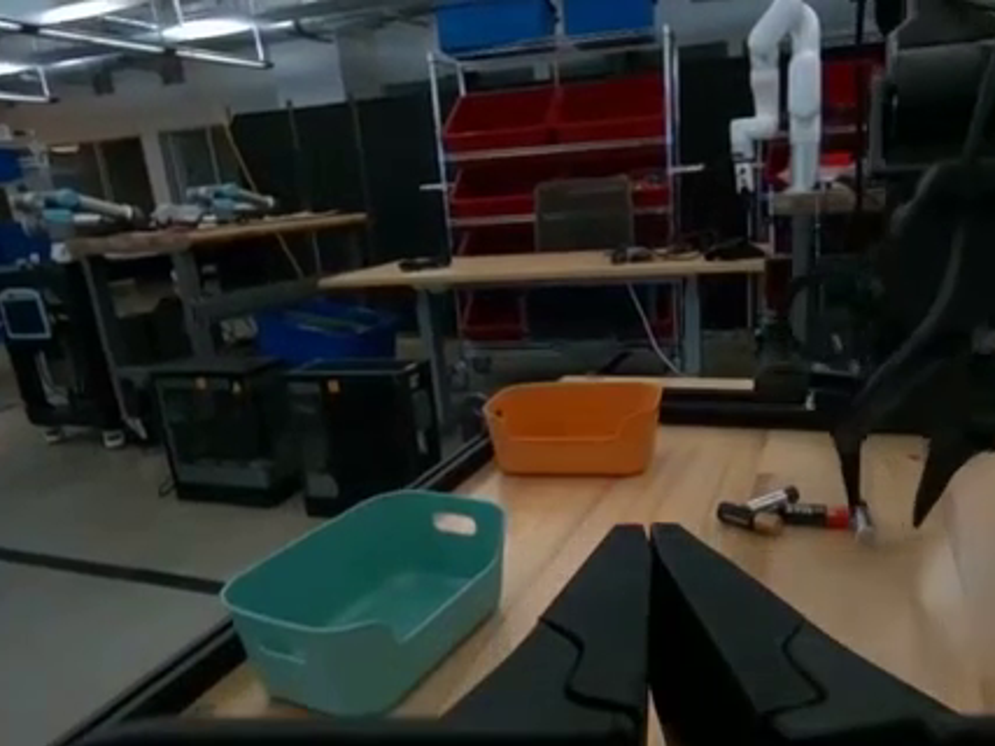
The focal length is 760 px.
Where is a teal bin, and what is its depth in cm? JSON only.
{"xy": [364, 602], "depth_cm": 47.3}
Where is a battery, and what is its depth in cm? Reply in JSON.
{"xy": [758, 521], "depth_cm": 54.1}
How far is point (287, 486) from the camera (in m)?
2.89
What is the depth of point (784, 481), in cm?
61.5
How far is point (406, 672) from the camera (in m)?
0.39
